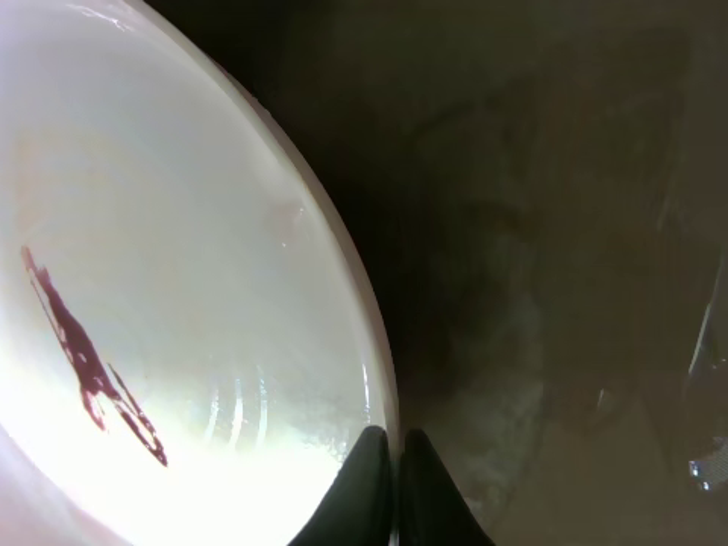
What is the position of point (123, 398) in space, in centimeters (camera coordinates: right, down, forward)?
(-6.5, 3.4, 13.8)

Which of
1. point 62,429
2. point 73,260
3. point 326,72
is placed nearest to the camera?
point 326,72

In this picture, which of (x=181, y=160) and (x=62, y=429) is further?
(x=62, y=429)

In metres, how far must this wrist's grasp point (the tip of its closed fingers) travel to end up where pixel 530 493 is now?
0.036

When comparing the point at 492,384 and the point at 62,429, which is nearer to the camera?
the point at 492,384

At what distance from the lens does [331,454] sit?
0.113m

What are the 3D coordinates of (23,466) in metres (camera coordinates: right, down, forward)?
(-0.112, 0.064, 0.169)

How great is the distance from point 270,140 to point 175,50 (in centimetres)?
2.7

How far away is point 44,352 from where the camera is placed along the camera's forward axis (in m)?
0.147

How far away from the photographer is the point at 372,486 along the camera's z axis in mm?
70

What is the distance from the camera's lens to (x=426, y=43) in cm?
8.7

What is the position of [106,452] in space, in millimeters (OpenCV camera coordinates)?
(-76, 53, 149)

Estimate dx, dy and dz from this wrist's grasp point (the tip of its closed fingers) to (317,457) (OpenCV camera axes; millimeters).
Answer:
(-16, 8, 20)

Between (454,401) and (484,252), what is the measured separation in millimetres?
34

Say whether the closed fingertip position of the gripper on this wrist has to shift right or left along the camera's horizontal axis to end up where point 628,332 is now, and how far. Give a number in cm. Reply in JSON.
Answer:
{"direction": "right", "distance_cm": 4.3}

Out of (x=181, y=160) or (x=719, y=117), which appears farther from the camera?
(x=181, y=160)

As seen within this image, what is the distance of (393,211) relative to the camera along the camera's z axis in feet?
0.323

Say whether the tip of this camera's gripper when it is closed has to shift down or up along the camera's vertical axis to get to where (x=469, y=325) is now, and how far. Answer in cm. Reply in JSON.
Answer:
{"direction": "up", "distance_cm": 2.4}

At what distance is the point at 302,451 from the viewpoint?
0.116 meters

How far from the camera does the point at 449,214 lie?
9.4 centimetres

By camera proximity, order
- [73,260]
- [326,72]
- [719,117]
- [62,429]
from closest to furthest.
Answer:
[719,117] < [326,72] < [73,260] < [62,429]

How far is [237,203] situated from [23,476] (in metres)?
0.136

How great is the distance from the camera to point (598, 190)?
83 millimetres

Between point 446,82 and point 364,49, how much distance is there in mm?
17

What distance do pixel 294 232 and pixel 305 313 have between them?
0.017 m

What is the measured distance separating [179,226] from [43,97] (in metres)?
0.045

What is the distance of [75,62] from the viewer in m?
0.109
